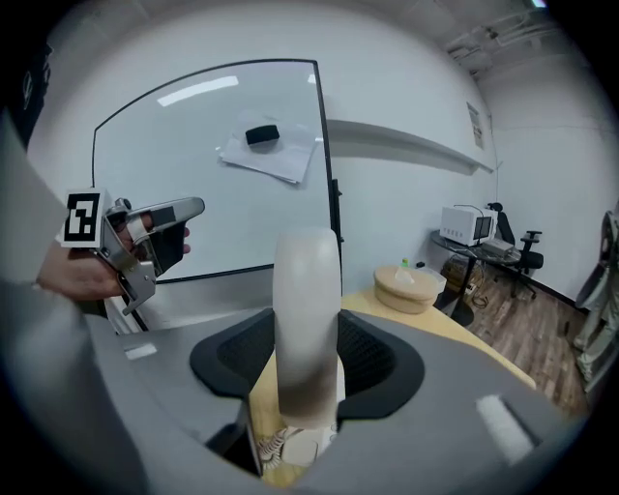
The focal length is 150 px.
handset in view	True.
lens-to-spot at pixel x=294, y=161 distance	0.493 m.
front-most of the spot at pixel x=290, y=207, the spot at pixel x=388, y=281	The spot at pixel x=388, y=281.
